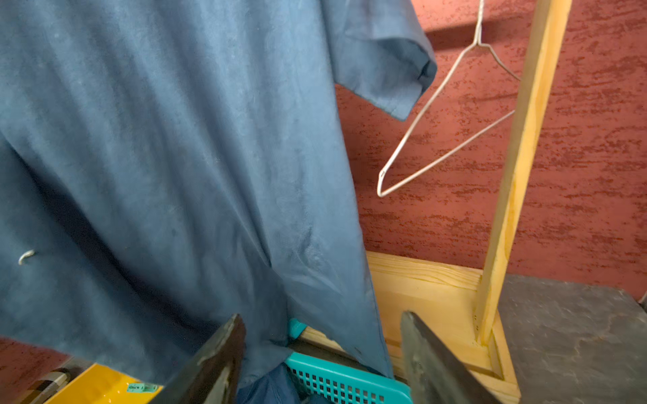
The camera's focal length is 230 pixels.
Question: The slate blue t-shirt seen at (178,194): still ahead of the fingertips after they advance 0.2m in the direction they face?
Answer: no

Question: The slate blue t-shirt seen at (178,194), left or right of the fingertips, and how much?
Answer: Just about 13cm left.

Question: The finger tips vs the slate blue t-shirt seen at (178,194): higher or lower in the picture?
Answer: In the picture, the finger tips appear lower than the slate blue t-shirt seen at (178,194).

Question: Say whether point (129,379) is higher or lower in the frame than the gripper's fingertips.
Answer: Point (129,379) is lower in the frame.

